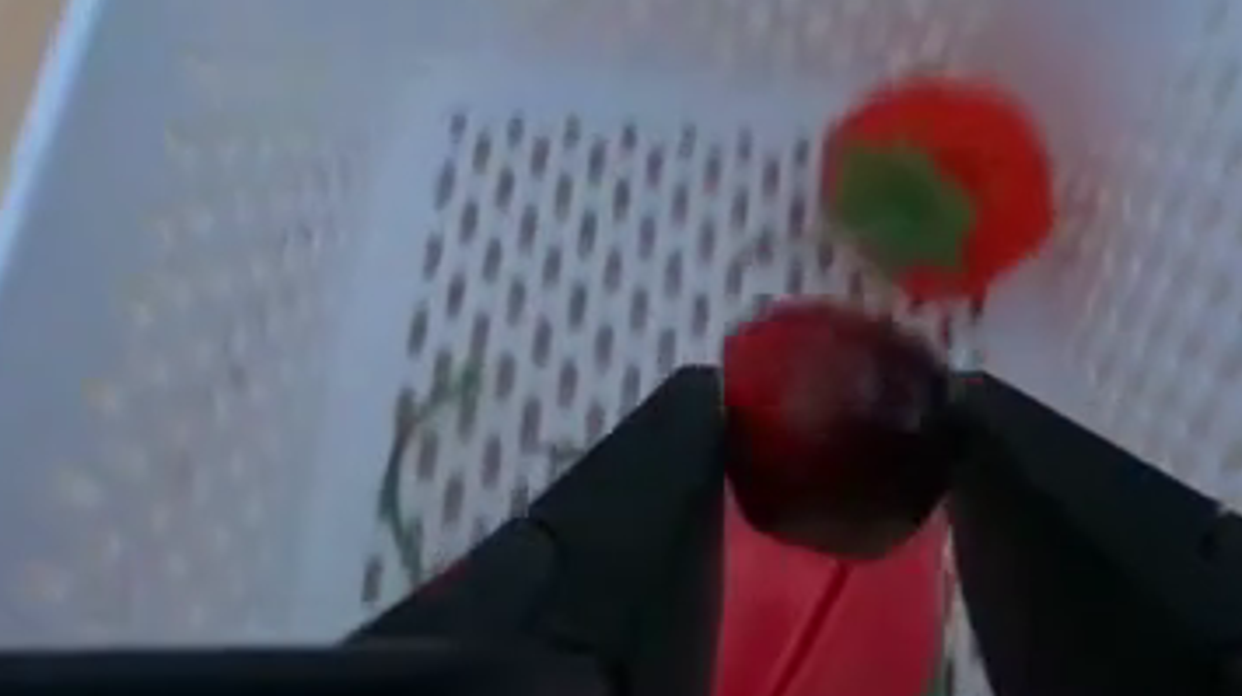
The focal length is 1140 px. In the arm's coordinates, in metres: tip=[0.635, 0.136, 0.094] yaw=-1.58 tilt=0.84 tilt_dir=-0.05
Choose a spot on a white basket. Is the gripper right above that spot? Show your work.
White basket: at (166, 260)
Where the gripper would land: (837, 432)
Error right in the image ≈ -0.084 m
Error up in the image ≈ 0.033 m
Image right, in the arm's axes = (cos(yaw), sin(yaw)) = (cos(-1.58), sin(-1.58)) = (-0.009, -1.000)
Image up, in the arm's axes = (-sin(yaw), cos(yaw)) = (1.000, -0.009)
Move = error right × image right + error up × image up = -0.084 × (-0.009, -1.000) + 0.033 × (1.000, -0.009) = (0.034, 0.084) m
Goal = tip + move = (0.635, 0.136) + (0.034, 0.084) = (0.669, 0.220) m
Length of the move = √(0.034² + 0.084²) = 0.091 m
Lined up (within 0.02 m)? 0.091 ≥ 0.02, so no
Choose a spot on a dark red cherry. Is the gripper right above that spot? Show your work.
Dark red cherry: at (834, 424)
Where the gripper would land: (837, 432)
Error right in the image ≈ -0.002 m
Error up in the image ≈ -0.003 m
Image right, in the arm's axes = (cos(yaw), sin(yaw)) = (cos(-1.58), sin(-1.58)) = (-0.009, -1.000)
Image up, in the arm's axes = (-sin(yaw), cos(yaw)) = (1.000, -0.009)
Move = error right × image right + error up × image up = -0.002 × (-0.009, -1.000) + (-0.003) × (1.000, -0.009) = (-0.003, 0.002) m
Goal = tip + move = (0.635, 0.136) + (-0.003, 0.002) = (0.632, 0.138) m
Length of the move = √((-0.003)² + 0.002²) = 0.004 m
Lined up (within 0.02 m)? 0.004 < 0.02, so yes
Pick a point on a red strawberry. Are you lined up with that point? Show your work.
Red strawberry: at (939, 180)
Where the gripper would land: (837, 432)
Error right in the image ≈ 0.025 m
Error up in the image ≈ 0.061 m
Image right, in the arm's axes = (cos(yaw), sin(yaw)) = (cos(-1.58), sin(-1.58)) = (-0.009, -1.000)
Image up, in the arm's axes = (-sin(yaw), cos(yaw)) = (1.000, -0.009)
Move = error right × image right + error up × image up = 0.025 × (-0.009, -1.000) + 0.061 × (1.000, -0.009) = (0.061, -0.026) m
Goal = tip + move = (0.635, 0.136) + (0.061, -0.026) = (0.696, 0.110) m
Length of the move = √(0.061² + (-0.026)²) = 0.066 m
Lined up (within 0.02 m)? 0.066 ≥ 0.02, so no
